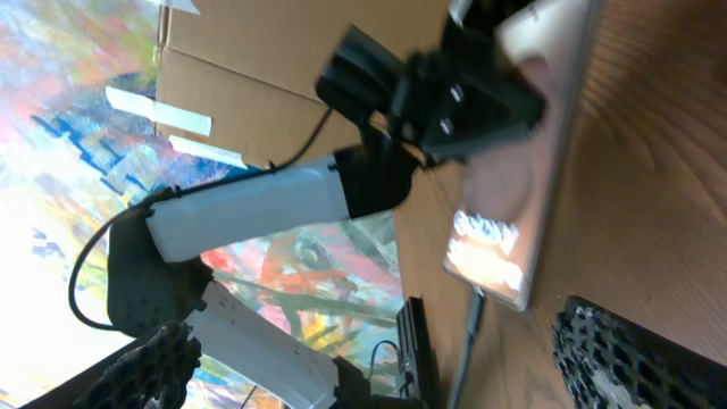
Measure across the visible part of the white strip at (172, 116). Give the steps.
Real span: about 24.7 cm
Opposite edges: (106, 95), (210, 128)
Apparent span = sqrt((210 - 106)^2 + (128 - 95)^2) = 109 px
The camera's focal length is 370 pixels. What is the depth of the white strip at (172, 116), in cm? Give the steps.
Distance from the camera = focal length * real span / apparent span = 370 * 24.7 / 109 = 83.8 cm
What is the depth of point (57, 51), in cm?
78.3
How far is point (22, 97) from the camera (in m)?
0.843
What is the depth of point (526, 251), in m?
0.173
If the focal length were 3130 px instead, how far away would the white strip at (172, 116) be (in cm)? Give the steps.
Distance from the camera = focal length * real span / apparent span = 3130 * 24.7 / 109 = 709.3 cm
